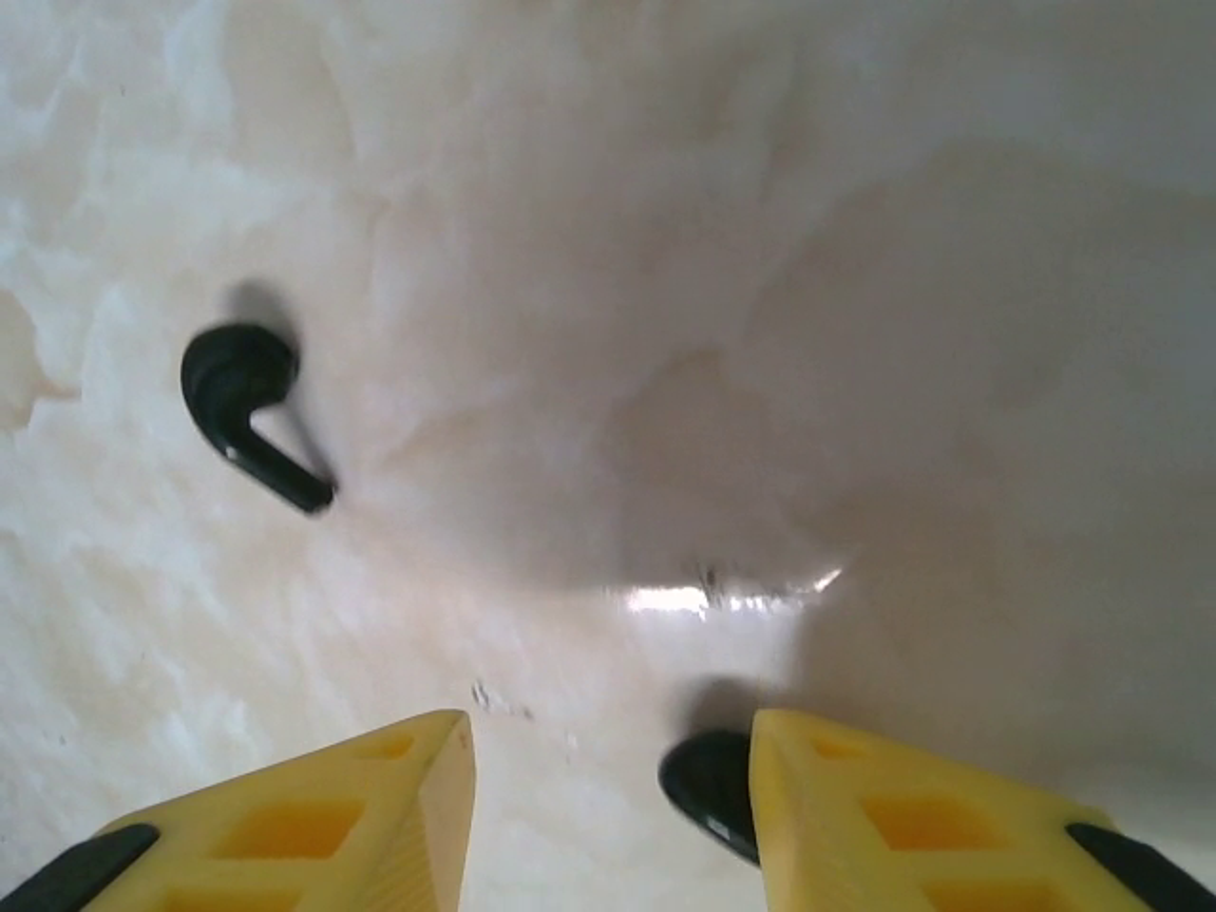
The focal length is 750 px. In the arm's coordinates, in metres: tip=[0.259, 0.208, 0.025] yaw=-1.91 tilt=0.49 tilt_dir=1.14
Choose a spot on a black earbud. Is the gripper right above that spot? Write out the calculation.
Black earbud: at (238, 369)
Spot straight below the gripper: (665, 672)
Error right in the picture ≈ -0.067 m
Error up in the picture ≈ 0.039 m
Picture right, in the arm's axes = (cos(yaw), sin(yaw)) = (cos(-1.91), sin(-1.91)) = (-0.333, -0.943)
Picture up, in the arm's axes = (-sin(yaw), cos(yaw)) = (0.943, -0.333)
Move = error right * picture right + error up * picture up = -0.067 * (-0.333, -0.943) + 0.039 * (0.943, -0.333) = (0.059, 0.050) m
New position = tip + move = (0.259, 0.208) + (0.059, 0.050) = (0.318, 0.258) m
Length of the move = sqrt(0.059^2 + 0.050^2) = 0.077 m
Lined up (within 0.02 m)? 0.077 >= 0.02, so no
